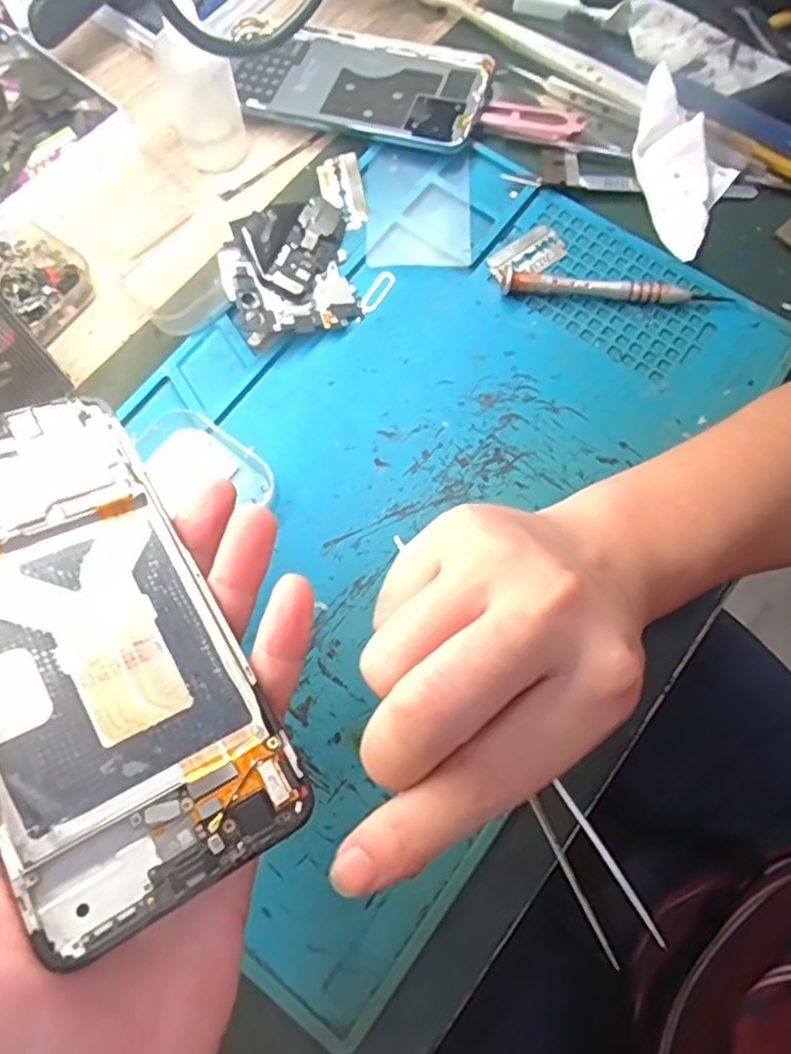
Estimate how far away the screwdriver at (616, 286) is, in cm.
33.6
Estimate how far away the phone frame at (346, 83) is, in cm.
37.5
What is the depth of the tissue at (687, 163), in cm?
36.2
